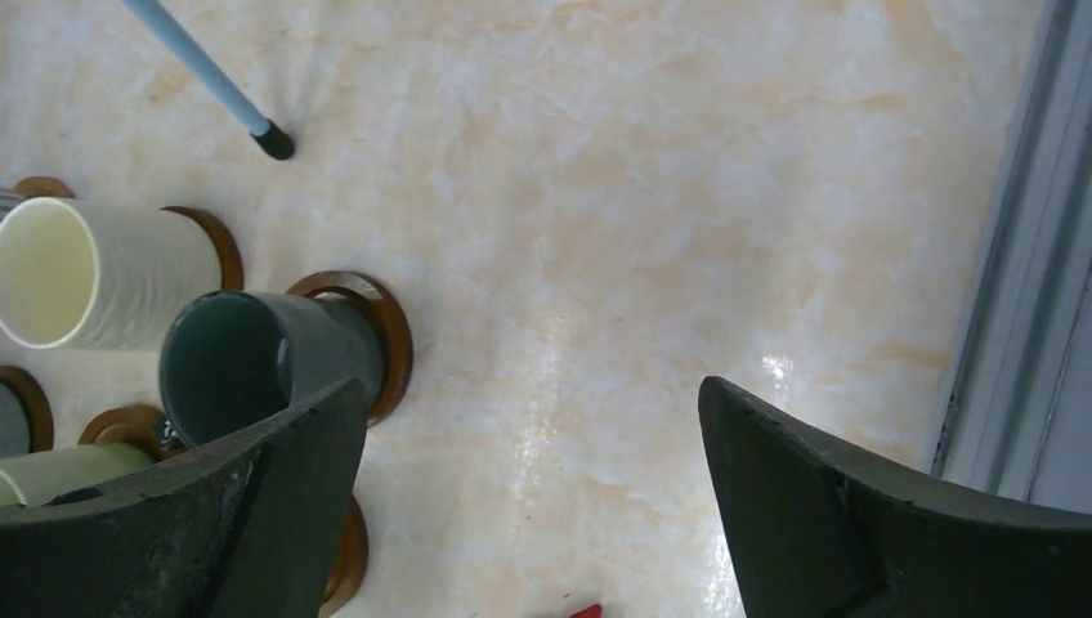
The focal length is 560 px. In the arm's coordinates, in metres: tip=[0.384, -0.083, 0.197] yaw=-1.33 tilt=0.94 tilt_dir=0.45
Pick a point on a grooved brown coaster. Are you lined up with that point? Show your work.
Grooved brown coaster: at (126, 424)
Where the gripper would land, going straight down: (621, 361)
Offset right in the image ≈ -0.371 m
Offset up in the image ≈ -0.055 m
Image right, in the arm's axes = (cos(yaw), sin(yaw)) = (cos(-1.33), sin(-1.33)) = (0.238, -0.971)
Image up, in the arm's axes = (-sin(yaw), cos(yaw)) = (0.971, 0.238)
Move = offset right × image right + offset up × image up = -0.371 × (0.238, -0.971) + (-0.055) × (0.971, 0.238) = (-0.142, 0.347) m
Target = tip + move = (0.384, -0.083) + (-0.142, 0.347) = (0.242, 0.264) m
Length of the move = √((-0.142)² + 0.347²) = 0.375 m
Lined up (within 0.02 m)? 0.375 ≥ 0.02, so no
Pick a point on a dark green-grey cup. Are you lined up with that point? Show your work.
Dark green-grey cup: at (259, 348)
Where the gripper would land, going straight down: (621, 361)
Offset right in the image ≈ -0.222 m
Offset up in the image ≈ 0.005 m
Image right, in the arm's axes = (cos(yaw), sin(yaw)) = (cos(-1.33), sin(-1.33)) = (0.238, -0.971)
Image up, in the arm's axes = (-sin(yaw), cos(yaw)) = (0.971, 0.238)
Move = offset right × image right + offset up × image up = -0.222 × (0.238, -0.971) + 0.005 × (0.971, 0.238) = (-0.048, 0.217) m
Target = tip + move = (0.384, -0.083) + (-0.048, 0.217) = (0.336, 0.134) m
Length of the move = √((-0.048)² + 0.217²) = 0.222 m
Lined up (within 0.02 m)? 0.222 ≥ 0.02, so no
